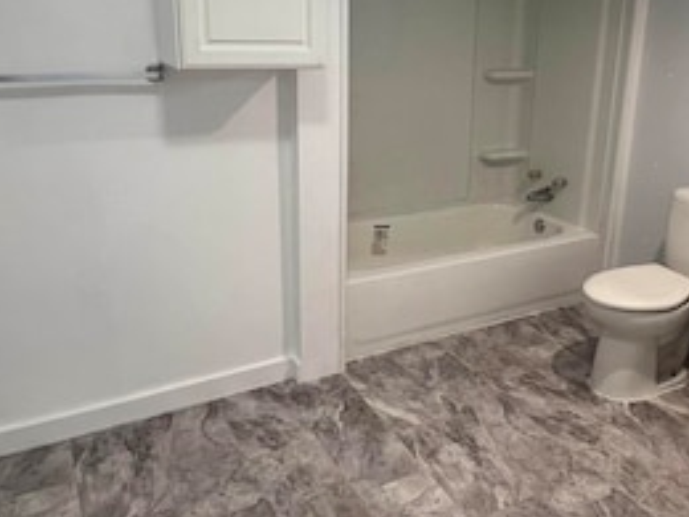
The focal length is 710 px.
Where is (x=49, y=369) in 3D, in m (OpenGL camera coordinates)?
(-0.99, -0.37, -2.59)

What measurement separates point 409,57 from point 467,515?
2.32 metres

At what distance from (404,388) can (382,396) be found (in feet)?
0.35

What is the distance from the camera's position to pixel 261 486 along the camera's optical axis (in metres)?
2.39

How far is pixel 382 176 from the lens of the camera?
148 inches

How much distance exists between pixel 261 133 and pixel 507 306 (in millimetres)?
1554

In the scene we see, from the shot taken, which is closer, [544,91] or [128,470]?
[128,470]

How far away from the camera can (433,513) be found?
2.24 meters

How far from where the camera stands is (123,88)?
2.37 metres

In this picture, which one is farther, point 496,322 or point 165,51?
point 496,322

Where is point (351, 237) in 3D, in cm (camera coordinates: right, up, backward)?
(5, 12, -371)

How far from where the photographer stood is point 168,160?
8.22 feet

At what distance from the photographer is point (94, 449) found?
8.62 feet

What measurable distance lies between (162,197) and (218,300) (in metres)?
0.47

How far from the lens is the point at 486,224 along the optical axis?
13.2ft

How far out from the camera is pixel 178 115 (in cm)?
246

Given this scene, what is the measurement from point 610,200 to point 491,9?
4.01ft

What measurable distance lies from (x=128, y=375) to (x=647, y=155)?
8.04 ft

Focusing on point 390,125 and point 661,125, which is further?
point 390,125

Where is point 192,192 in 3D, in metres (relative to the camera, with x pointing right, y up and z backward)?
(-0.53, 0.25, -2.58)

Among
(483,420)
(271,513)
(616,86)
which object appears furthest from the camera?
(616,86)

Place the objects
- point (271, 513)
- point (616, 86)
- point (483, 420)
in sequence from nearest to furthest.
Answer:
point (271, 513)
point (483, 420)
point (616, 86)

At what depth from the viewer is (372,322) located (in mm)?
3119
